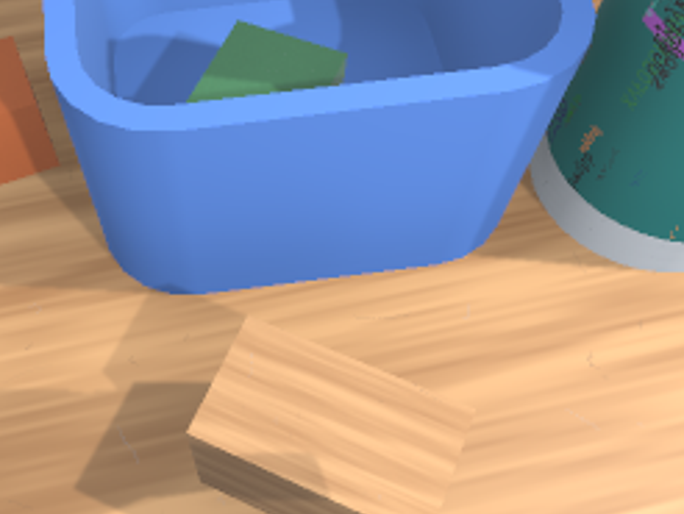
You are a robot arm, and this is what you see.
the point at (x=40, y=223) → the block at (x=323, y=437) length: 11.5 centimetres.
nearer the camera, the block at (x=323, y=437) or the point at (x=449, y=265): The block at (x=323, y=437).
the point at (x=315, y=259)–the point at (x=449, y=265) distance: 4.0 centimetres.
lens-to-point at (x=624, y=493) distance: 18.8 centimetres.
the point at (x=624, y=493) distance from the point at (x=507, y=487): 2.7 centimetres.
depth reading for the point at (x=652, y=201): 19.9 centimetres.
